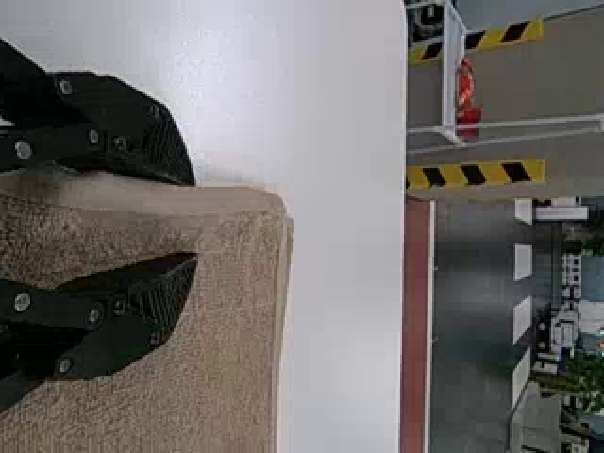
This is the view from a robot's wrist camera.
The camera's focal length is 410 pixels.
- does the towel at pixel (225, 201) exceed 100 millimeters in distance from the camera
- yes
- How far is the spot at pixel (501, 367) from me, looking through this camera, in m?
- 5.13 meters
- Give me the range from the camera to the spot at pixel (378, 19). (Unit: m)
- 0.37 meters
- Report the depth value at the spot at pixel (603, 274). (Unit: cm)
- 1139 centimeters
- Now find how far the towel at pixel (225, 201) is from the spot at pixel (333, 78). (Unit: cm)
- 15 centimeters
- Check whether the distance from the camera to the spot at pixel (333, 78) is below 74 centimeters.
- yes
